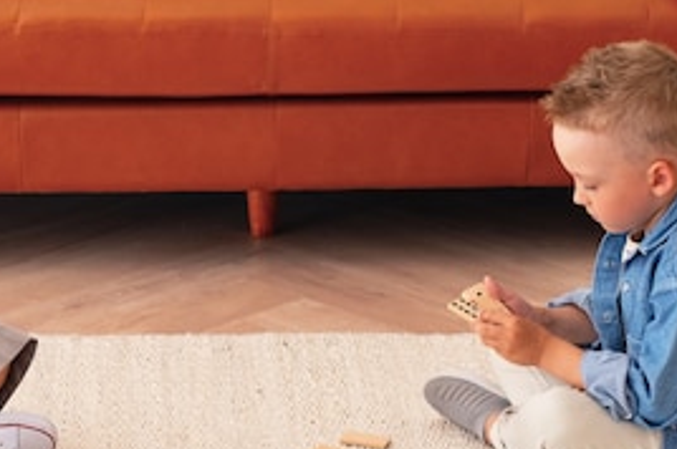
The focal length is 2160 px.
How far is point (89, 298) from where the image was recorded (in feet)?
11.2

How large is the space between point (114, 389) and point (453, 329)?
56 centimetres

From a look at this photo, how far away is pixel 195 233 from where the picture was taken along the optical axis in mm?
3728

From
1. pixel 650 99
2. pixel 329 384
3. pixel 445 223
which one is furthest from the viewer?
pixel 445 223

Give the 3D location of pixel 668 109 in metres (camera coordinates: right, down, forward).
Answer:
(0.38, -0.13, 2.54)

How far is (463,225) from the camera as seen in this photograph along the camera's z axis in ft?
12.4

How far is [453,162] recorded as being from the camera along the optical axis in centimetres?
352

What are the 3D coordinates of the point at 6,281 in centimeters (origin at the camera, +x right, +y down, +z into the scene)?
(-54, 9, 349)

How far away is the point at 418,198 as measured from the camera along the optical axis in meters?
3.94

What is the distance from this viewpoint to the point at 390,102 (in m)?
3.50

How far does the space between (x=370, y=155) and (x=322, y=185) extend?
0.09 m

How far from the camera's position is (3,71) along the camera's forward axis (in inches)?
134

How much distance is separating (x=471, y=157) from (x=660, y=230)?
95cm

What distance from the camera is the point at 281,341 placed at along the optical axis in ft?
10.5

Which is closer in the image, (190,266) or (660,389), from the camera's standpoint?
(660,389)

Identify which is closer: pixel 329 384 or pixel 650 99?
pixel 650 99

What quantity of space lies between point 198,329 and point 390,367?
34cm

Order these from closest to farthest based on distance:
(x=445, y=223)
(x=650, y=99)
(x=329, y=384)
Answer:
(x=650, y=99) < (x=329, y=384) < (x=445, y=223)

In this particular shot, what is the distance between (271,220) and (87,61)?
465mm

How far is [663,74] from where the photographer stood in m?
2.55

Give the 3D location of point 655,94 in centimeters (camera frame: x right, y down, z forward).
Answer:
(37, -15, 253)

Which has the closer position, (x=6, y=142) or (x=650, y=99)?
(x=650, y=99)

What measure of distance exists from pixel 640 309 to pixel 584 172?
190 millimetres
